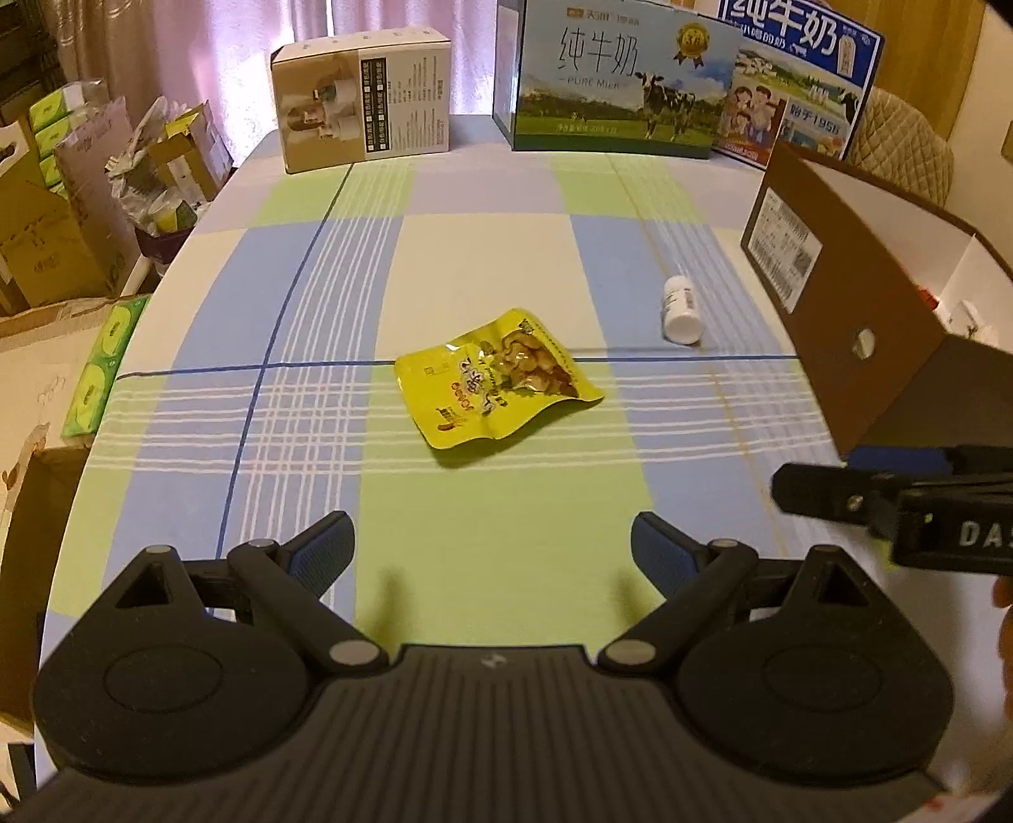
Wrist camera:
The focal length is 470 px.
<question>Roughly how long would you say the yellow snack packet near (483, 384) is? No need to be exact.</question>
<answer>10 cm.</answer>
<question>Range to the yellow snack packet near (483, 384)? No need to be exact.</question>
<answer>26 cm.</answer>
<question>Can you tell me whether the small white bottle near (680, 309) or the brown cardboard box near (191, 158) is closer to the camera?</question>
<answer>The small white bottle.</answer>
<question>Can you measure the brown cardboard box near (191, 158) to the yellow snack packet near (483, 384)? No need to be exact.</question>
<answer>90 cm.</answer>
